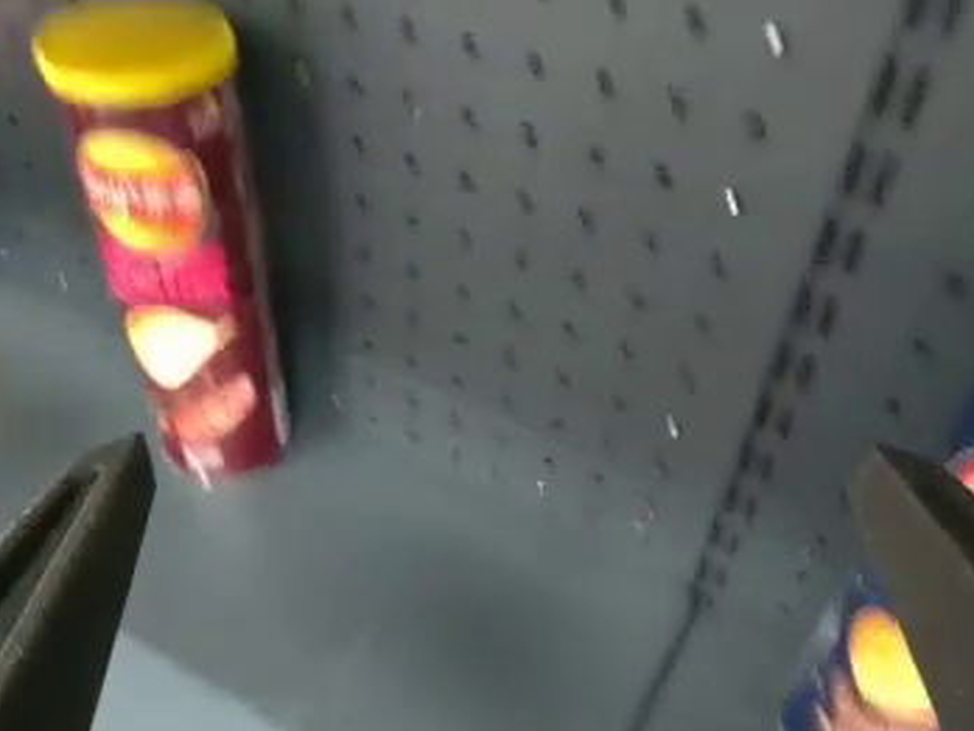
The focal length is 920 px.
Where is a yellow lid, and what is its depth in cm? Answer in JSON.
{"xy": [132, 51], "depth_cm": 31.5}
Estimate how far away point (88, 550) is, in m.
0.099
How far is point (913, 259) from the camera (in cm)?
26.9
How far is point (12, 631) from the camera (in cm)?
8.6
